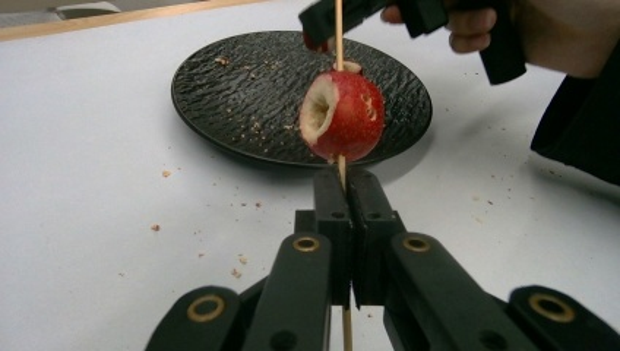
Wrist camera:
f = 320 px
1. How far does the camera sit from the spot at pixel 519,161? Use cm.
25.0 centimetres
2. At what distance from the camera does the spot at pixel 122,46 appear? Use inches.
12.7 inches
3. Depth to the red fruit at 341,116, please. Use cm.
8.7 centimetres
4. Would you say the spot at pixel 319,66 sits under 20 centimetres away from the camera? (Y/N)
N
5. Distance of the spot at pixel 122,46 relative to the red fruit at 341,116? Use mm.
330 millimetres
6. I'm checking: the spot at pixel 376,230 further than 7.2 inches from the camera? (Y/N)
N
